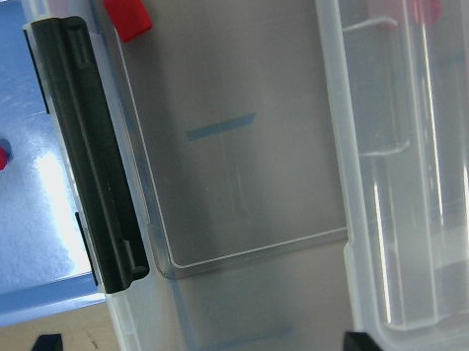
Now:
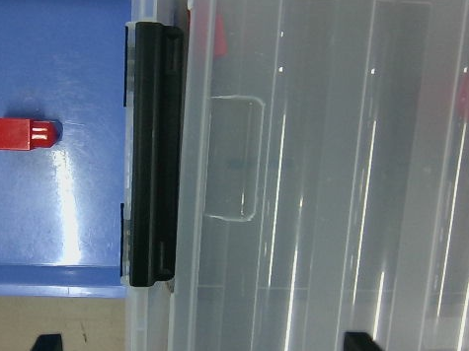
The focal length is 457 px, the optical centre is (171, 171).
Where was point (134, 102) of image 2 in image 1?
[55, 107]
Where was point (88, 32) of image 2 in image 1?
[7, 41]
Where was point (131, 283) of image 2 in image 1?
[106, 291]
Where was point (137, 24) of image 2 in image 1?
[32, 24]
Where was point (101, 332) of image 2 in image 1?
[109, 335]
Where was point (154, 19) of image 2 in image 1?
[48, 15]
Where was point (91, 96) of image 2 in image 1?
[30, 106]
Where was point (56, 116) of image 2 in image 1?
[1, 136]
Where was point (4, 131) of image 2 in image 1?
out of view
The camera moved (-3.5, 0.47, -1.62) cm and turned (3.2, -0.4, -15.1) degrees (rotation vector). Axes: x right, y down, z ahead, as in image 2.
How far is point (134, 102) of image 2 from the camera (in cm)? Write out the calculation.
Same point in image 1: (55, 107)
Lens distortion: small
Corrected for the turn = (55, 107) rotated by (-3.2, 0.4, 15.1) degrees = (76, 105)
Shift in x = 76 - 134 = -58 px
Pixels from centre = 76 - 171 = -95 px
Depth = (focal length · move right - pixels from centre · move ahead) / shift = (457 · (-3.5) - (-95) · (-1.62)) / (-58) = (-1599.5 - 153.9) / (-58) = -1753.4 / (-58) = 30.2 cm
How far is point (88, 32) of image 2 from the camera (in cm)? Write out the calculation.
Same point in image 1: (7, 41)
Lens distortion: small
Corrected for the turn = (7, 41) rotated by (-3.2, 0.4, 15.1) degrees = (49, 31)
Shift in x = 49 - 88 = -39 px
Pixels from centre = 49 - 171 = -122 px
Depth = (focal length · move right - pixels from centre · move ahead) / shift = (457 · (-3.5) - (-122) · (-1.62)) / (-39) = (-1599.5 - 197.64) / (-39) = -1797.14 / (-39) = 46.1 cm
